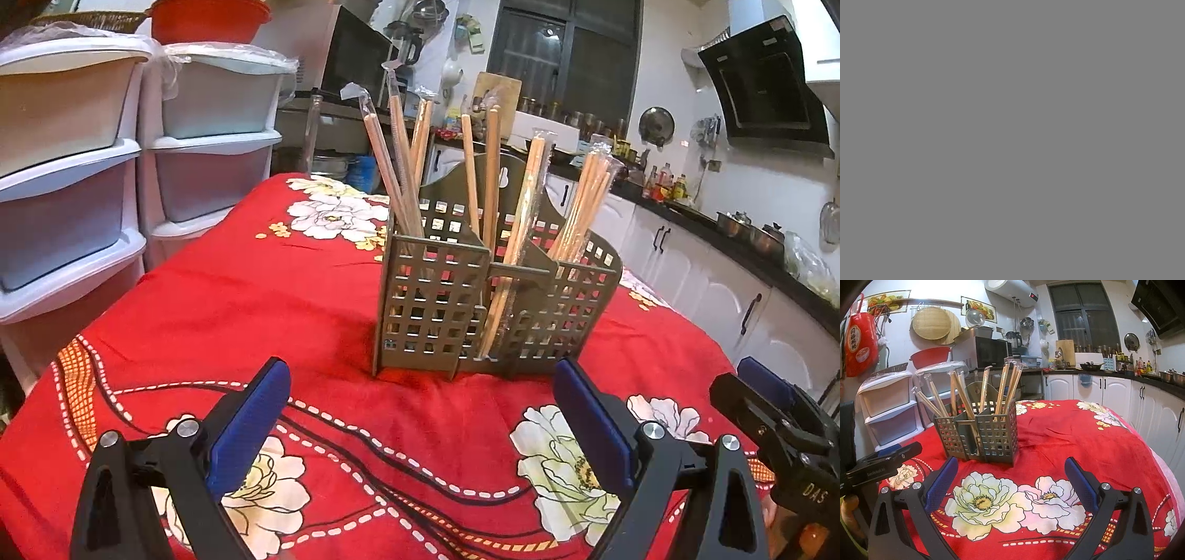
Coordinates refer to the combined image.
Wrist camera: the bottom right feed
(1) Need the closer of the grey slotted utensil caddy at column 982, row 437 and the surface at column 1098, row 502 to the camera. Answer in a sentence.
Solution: Between the surface at column 1098, row 502 and the grey slotted utensil caddy at column 982, row 437, the nearer to the camera turns out to be the surface at column 1098, row 502.
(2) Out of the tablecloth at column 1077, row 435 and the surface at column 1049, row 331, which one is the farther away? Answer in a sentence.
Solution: Between the tablecloth at column 1077, row 435 and the surface at column 1049, row 331, the greater distance from the camera belongs to the surface at column 1049, row 331.
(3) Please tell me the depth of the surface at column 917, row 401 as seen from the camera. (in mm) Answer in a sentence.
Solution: In this image, the depth of the surface at column 917, row 401 is roughly 622 mm.
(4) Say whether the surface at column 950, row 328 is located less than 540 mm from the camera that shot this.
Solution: no
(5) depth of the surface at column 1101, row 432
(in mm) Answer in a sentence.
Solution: Measured from the camera, the surface at column 1101, row 432 is 295 mm away.
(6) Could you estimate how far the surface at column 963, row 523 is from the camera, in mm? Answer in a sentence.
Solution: The distance between the lens and the surface at column 963, row 523 is 131 mm.
